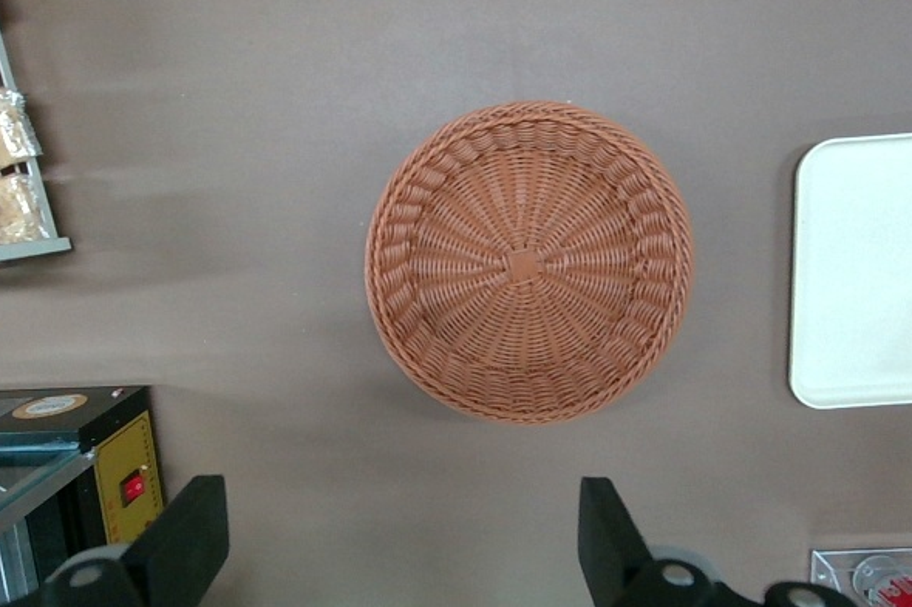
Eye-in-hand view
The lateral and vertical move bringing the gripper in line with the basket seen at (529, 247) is 9 cm right and 3 cm up.
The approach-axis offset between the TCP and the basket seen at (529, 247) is 42 cm.
